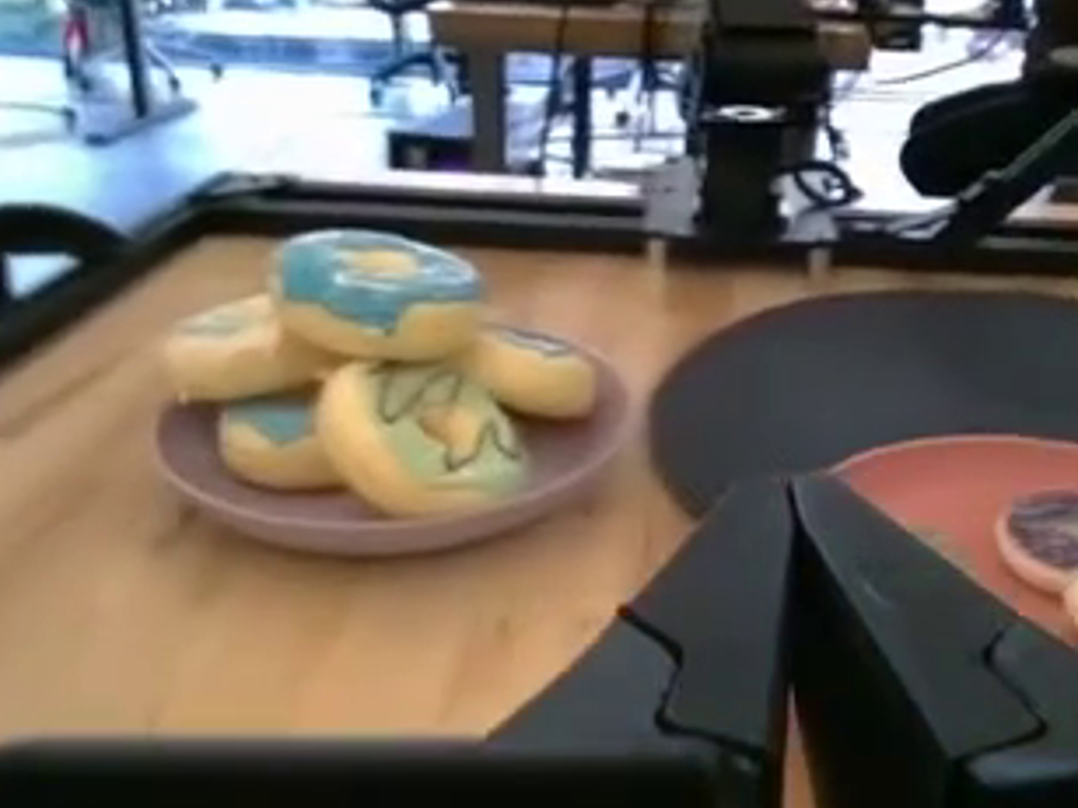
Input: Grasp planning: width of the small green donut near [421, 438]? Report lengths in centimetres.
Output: 7.4 centimetres.
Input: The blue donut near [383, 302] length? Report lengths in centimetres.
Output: 8.0 centimetres.
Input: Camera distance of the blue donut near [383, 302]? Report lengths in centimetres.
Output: 41.7 centimetres.
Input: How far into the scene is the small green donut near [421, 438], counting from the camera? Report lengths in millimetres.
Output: 404 millimetres.
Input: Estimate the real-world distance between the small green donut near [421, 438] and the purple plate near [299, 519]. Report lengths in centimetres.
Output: 5.0 centimetres.
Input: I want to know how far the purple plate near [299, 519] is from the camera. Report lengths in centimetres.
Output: 39.5 centimetres.
